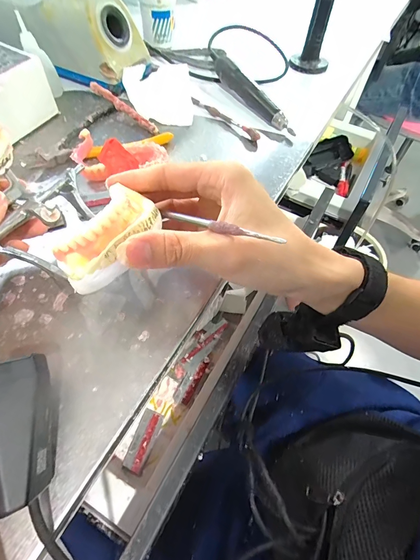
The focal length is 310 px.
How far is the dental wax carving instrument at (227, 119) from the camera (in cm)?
39.2
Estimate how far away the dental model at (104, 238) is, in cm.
18.4
